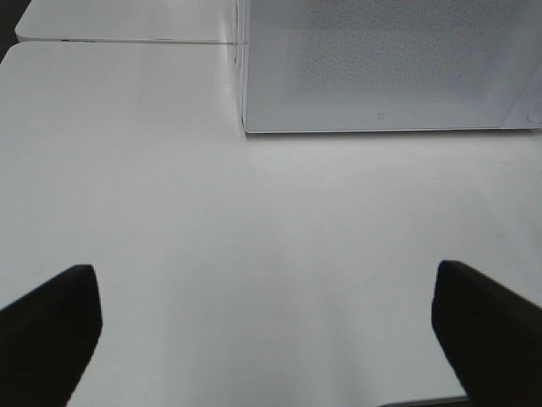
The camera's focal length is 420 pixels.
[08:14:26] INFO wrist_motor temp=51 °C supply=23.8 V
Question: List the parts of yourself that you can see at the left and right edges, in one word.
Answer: Fingers

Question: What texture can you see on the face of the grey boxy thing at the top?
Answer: It has a fine, speckled texture.

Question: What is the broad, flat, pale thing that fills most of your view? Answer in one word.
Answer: Surface

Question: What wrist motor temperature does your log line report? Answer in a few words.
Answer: 51 °C

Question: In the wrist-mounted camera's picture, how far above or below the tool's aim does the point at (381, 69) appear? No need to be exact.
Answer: 3cm up in the tool frame.

